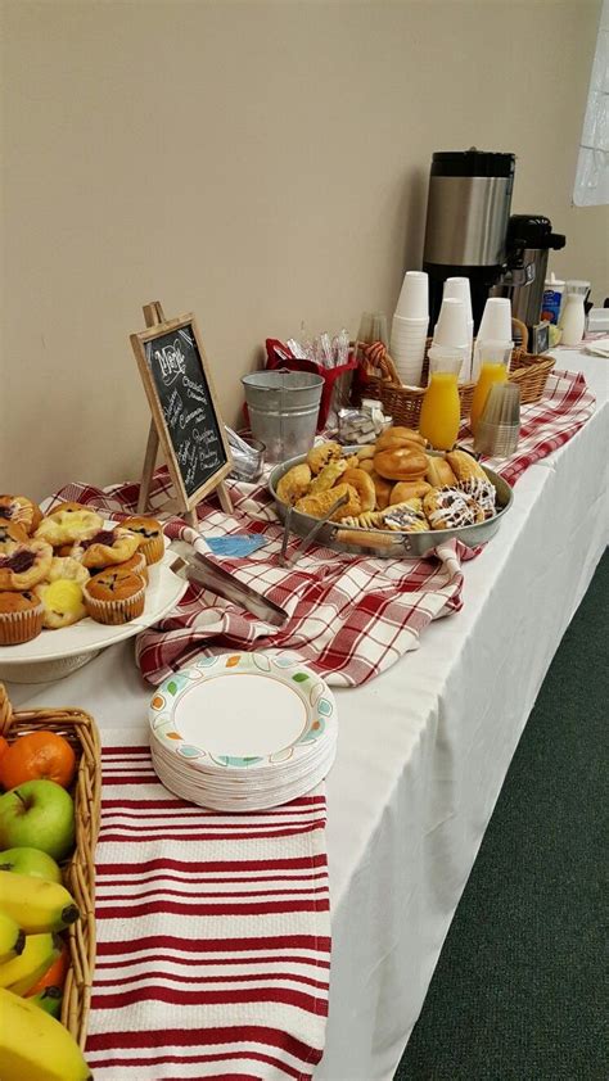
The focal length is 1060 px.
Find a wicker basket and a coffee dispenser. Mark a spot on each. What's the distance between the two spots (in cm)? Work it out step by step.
Wicker basket: pixel (413, 398), depth ≈ 224.2 cm
Coffee dispenser: pixel (468, 222), depth ≈ 268.3 cm
Difference across the image ≈ 53.5 cm
Depth difference = 268.3 - 224.2 = 44.1 cm
Distance = √(difference across the image² + depth difference²) = √(53.5² + 44.1²) = 69.3 cm
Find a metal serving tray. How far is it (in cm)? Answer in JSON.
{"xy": [384, 537], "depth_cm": 167.9}
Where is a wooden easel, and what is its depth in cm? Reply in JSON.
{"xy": [153, 444], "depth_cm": 167.6}
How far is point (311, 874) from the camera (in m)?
1.120
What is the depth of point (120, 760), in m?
1.251
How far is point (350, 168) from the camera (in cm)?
240.9
